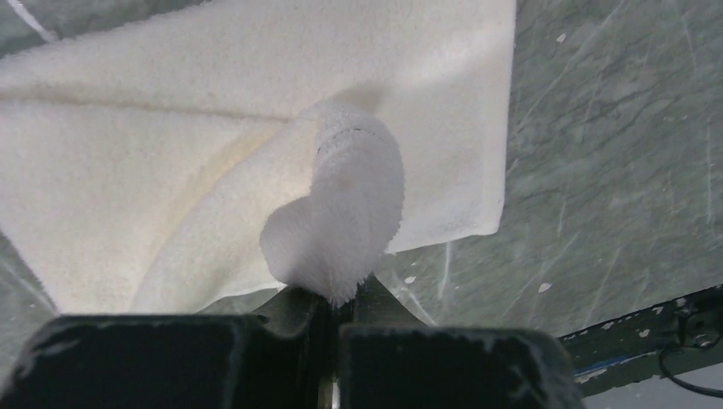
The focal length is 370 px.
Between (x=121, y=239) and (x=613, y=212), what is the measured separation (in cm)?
31.2

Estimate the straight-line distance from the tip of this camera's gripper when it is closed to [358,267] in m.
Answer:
0.05

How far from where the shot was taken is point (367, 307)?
0.08 m

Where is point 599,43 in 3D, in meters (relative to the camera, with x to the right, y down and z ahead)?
(0.118, -0.080, 0.179)

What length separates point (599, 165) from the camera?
22.0cm

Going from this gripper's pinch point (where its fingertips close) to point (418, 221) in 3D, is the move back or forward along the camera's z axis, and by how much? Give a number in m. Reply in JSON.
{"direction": "forward", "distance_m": 0.077}

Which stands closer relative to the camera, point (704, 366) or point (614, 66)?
point (614, 66)

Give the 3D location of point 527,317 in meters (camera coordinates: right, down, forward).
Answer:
(0.137, 0.091, 0.300)

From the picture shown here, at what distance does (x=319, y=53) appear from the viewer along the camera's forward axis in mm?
170

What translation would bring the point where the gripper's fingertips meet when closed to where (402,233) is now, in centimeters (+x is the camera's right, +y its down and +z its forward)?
(3.3, -0.1, 8.3)

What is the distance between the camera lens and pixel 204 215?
209 mm

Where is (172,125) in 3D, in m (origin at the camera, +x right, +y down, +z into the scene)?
(-0.093, -0.040, 0.181)

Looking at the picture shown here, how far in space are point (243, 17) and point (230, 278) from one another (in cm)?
15.5

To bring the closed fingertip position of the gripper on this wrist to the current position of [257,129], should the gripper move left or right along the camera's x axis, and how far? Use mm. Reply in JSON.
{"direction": "left", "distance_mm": 46}

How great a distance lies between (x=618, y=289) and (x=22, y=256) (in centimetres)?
41.2

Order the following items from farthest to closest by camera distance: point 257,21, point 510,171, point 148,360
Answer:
point 510,171
point 257,21
point 148,360

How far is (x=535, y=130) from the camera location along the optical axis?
0.20 meters

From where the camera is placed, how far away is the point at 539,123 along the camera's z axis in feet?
0.66

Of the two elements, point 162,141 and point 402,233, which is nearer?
point 162,141

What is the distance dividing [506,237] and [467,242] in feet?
0.09

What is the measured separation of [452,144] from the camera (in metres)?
0.20

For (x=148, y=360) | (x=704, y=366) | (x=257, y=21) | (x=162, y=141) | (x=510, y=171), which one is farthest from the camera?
(x=704, y=366)

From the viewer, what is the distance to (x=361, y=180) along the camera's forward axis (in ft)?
0.38

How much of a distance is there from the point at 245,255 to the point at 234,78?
10.5 cm

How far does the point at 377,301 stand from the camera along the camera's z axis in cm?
8.6

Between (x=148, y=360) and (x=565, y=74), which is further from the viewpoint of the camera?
(x=565, y=74)

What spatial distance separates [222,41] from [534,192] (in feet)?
0.63
